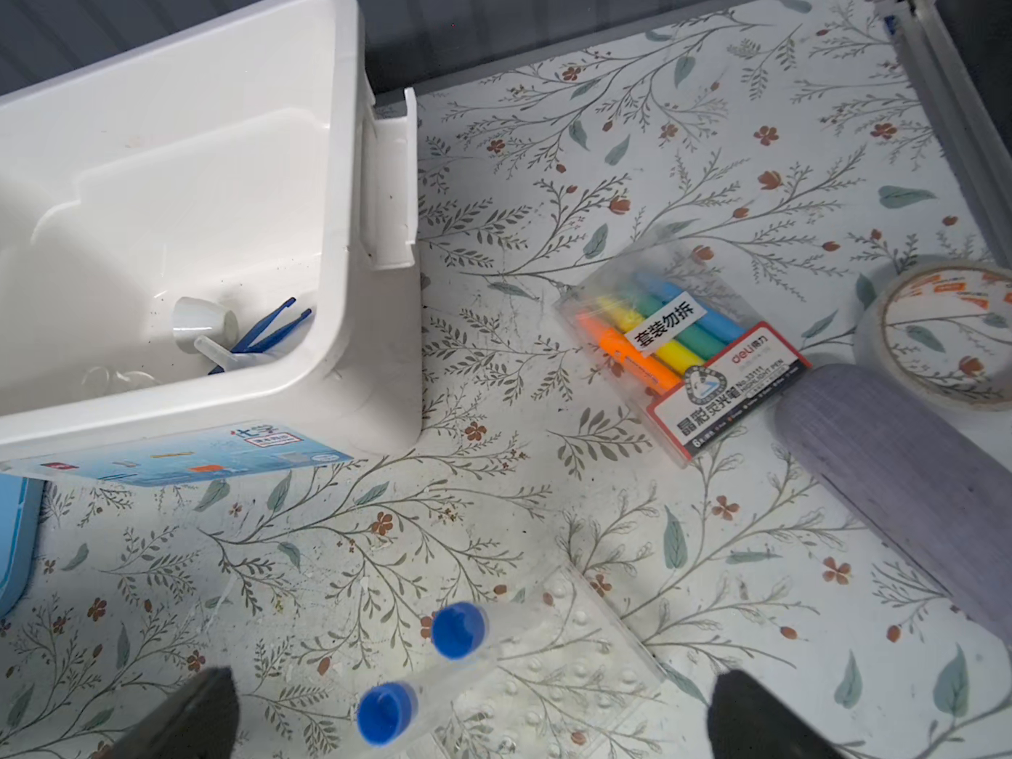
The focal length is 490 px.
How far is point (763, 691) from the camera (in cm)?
8.5
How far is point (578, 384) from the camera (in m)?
0.34
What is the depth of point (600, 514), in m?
0.31
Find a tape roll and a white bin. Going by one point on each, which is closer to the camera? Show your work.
Tape roll: at (971, 337), depth ≈ 29.2 cm
White bin: at (201, 168), depth ≈ 36.0 cm
Comparison: 29.2 < 36.0
Answer: tape roll
